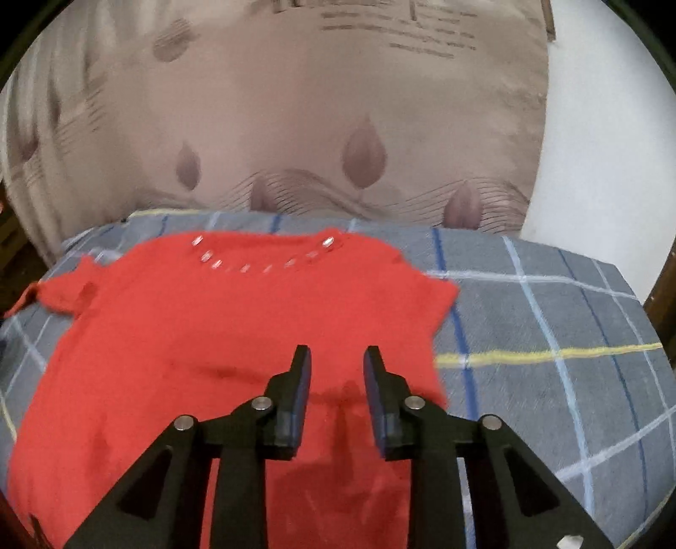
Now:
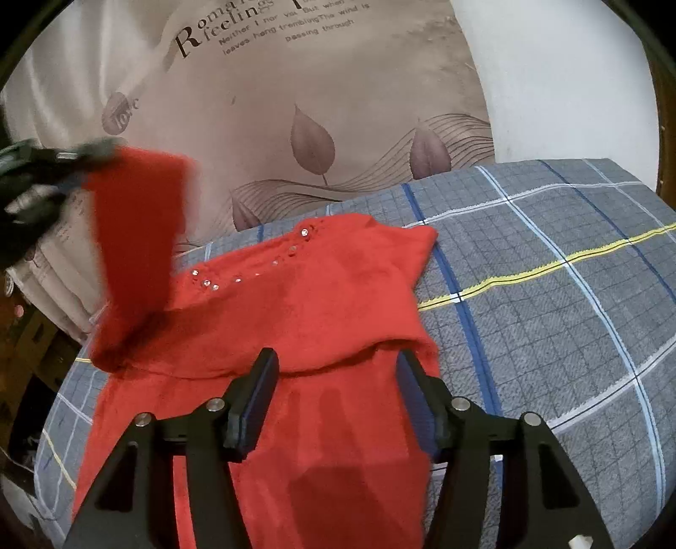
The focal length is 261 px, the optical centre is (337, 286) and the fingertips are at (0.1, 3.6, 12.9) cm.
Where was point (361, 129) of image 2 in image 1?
[417, 162]
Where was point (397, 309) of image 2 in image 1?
[409, 354]
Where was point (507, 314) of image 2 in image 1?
[502, 389]
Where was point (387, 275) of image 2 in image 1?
[405, 317]
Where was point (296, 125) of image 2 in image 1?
[359, 132]
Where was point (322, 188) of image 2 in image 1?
[354, 200]
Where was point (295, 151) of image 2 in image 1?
[344, 156]
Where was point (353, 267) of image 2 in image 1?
[373, 297]
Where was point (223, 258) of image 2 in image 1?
[229, 235]
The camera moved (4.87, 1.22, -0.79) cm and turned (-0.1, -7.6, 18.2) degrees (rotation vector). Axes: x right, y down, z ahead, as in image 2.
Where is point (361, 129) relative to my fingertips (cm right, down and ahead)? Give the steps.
Same point in image 1: (417, 162)
Lens distortion: noticeable, but triangulation still works here
Without the rotation = (417, 162) rotated by (0.1, 7.6, -18.2) degrees = (410, 131)
Disparity in x = 410 - 361 = 49 px
Pixels from centre = 410 - 337 = 73 px
Depth = (focal length * move right - pixels from centre * move ahead) / disparity = (261 * 4.87 - 73 * (-0.79)) / 49 = (1271.07 - (-57.67)) / 49 = 1328.74 / 49 = 27.1 cm
Right of the camera ≈ 2.9 cm
Down from the camera ≈ -18.9 cm
Offset = (right, down, depth) - fingertips = (2.9, -18.9, 27.1) - (0.1, 3.6, 12.9) = (2.8, -22.5, 14.2) cm
Would the fingertips close on that exact spot? no
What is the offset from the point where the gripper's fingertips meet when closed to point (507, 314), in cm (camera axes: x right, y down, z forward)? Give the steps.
Same point in image 1: (502, 389)
Lens distortion: too large to triangulate
Depth by eye ≈ 14.3 cm
Right of the camera ≈ 11.1 cm
Down from the camera ≈ 1.9 cm
Offset = (right, down, depth) - fingertips = (11.1, 1.9, 14.3) - (0.1, 3.6, 12.9) = (11.0, -1.7, 1.4) cm
Would the fingertips close on that exact spot? no
